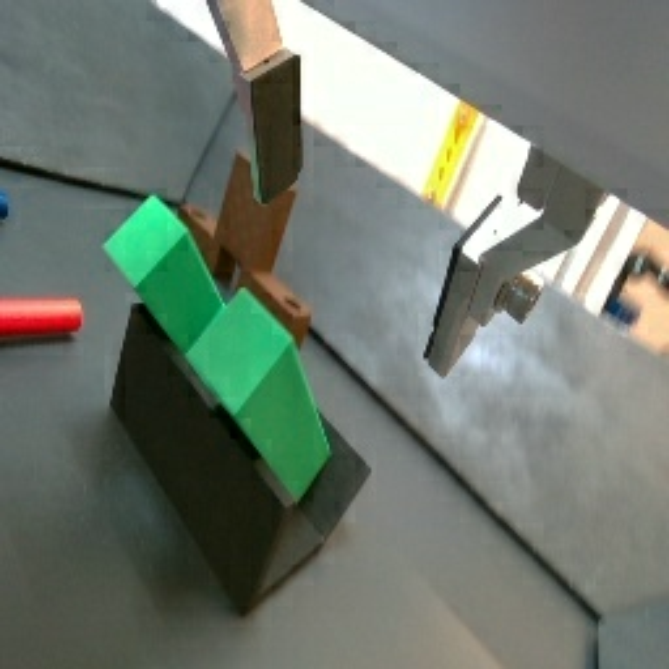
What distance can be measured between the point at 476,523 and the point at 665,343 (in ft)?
8.038

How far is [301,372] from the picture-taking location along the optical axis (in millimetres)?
169

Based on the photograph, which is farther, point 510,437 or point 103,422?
point 510,437

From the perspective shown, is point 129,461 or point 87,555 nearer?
point 87,555

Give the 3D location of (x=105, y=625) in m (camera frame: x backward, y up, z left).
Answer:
(-0.148, -0.079, 0.081)

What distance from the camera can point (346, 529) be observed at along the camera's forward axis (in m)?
0.247

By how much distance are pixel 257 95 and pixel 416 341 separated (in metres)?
0.307

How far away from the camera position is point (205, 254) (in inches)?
16.86

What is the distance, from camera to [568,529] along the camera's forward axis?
0.327 metres

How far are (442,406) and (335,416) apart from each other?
110 mm

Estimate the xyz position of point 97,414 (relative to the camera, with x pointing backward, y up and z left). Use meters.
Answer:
(-0.219, -0.031, 0.123)

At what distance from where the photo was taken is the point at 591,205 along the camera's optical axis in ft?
0.259

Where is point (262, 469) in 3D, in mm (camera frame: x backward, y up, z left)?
(-169, -41, 26)

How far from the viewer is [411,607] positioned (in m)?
0.226

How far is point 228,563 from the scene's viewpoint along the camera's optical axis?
18.0 cm

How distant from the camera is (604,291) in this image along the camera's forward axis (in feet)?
1.494

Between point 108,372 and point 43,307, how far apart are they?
0.044m

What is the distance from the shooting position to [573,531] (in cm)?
32.6

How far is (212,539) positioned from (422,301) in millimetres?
306

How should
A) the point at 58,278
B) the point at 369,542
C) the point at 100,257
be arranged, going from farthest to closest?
the point at 100,257 → the point at 58,278 → the point at 369,542

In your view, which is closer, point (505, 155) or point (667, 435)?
point (667, 435)

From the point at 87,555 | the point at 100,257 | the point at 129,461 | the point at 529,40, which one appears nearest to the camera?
the point at 529,40

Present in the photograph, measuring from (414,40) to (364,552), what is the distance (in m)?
0.214
